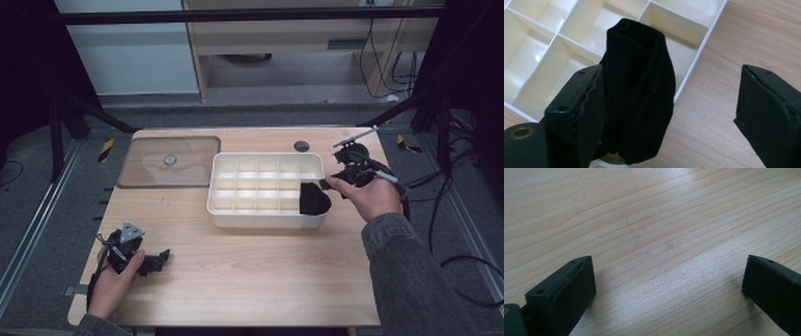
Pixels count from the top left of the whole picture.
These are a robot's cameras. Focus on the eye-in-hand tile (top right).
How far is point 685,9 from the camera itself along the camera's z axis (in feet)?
0.869

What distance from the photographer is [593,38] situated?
262 mm

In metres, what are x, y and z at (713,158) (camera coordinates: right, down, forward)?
(0.055, 0.067, 0.237)

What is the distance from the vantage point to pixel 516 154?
0.062 metres

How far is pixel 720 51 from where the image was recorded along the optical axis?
25.7 centimetres

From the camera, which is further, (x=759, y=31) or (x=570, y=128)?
(x=759, y=31)

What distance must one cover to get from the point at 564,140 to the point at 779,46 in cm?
24.5

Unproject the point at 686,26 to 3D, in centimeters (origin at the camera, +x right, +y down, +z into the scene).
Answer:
(3.1, -5.2, 22.6)

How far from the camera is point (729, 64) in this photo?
254 millimetres

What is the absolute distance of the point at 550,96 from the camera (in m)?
0.252

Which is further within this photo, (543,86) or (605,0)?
(605,0)

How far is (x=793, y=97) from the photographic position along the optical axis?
7.5 cm

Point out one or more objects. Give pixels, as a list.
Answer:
- black rolled cloth (640, 90)

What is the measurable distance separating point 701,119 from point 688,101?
0.067ft

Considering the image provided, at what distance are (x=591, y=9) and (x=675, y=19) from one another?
0.284ft

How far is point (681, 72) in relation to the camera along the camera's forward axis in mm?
251

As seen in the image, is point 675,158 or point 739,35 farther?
point 739,35

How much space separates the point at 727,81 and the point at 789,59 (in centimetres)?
6.7
